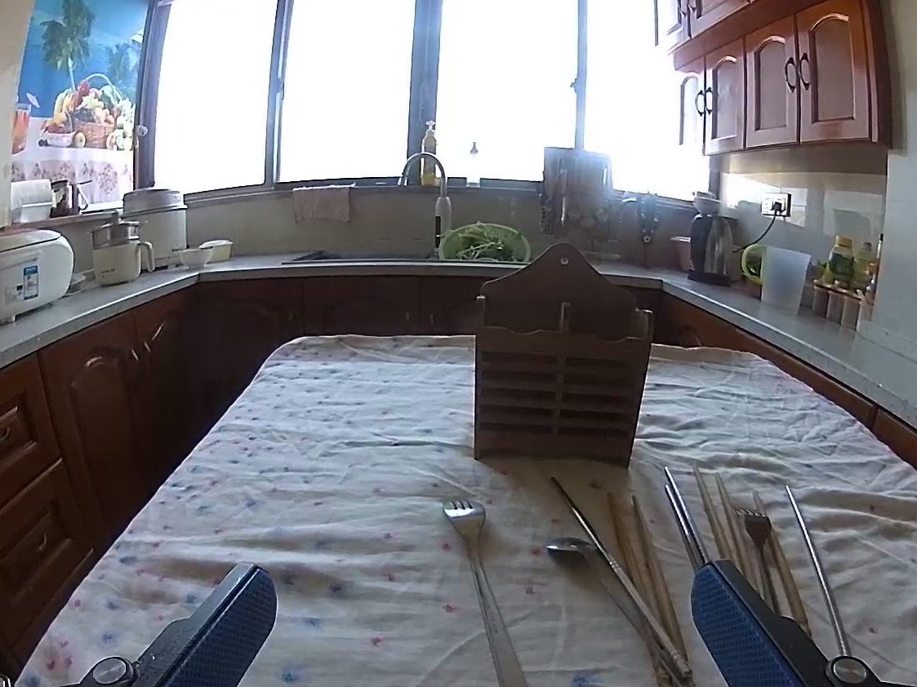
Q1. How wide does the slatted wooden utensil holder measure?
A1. About 14.2 centimeters

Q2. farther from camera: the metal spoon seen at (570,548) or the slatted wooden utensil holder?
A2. The slatted wooden utensil holder

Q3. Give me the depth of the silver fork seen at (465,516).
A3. About 33.3 centimeters

